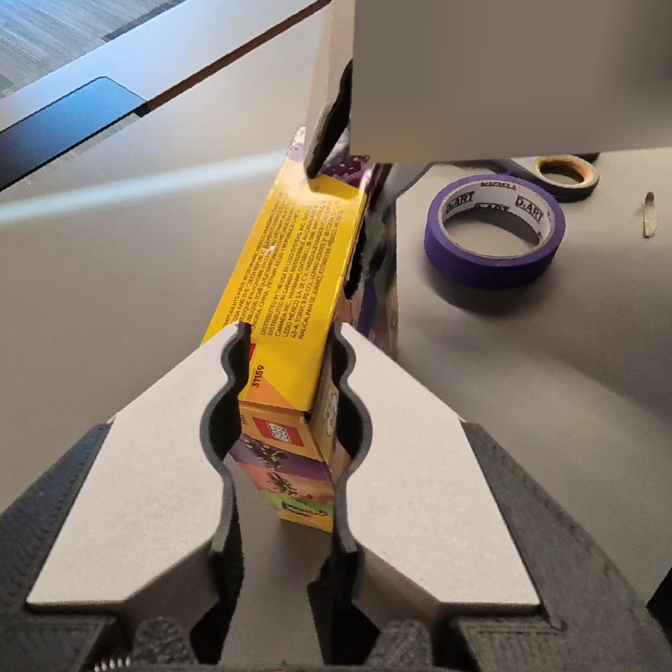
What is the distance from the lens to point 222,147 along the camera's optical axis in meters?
0.474

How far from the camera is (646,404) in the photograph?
306 mm

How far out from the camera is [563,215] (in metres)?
0.364

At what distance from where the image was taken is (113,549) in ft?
0.215

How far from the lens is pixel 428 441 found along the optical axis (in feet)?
0.298

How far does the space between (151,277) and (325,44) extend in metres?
0.244

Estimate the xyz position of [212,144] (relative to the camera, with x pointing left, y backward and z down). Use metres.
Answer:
(0.127, -0.478, -0.187)

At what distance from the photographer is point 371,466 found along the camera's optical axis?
0.084 metres

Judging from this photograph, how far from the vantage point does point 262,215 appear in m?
0.184

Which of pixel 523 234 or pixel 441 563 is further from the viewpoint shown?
pixel 523 234

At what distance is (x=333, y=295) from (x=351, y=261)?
0.025 m

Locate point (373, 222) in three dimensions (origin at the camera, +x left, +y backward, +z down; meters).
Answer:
(-0.013, -0.201, -0.045)

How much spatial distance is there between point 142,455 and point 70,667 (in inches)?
1.44

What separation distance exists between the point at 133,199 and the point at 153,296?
0.125m

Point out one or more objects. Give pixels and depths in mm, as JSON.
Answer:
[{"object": "narrow yellow box", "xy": [295, 272], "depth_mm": 167}]

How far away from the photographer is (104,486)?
0.249ft
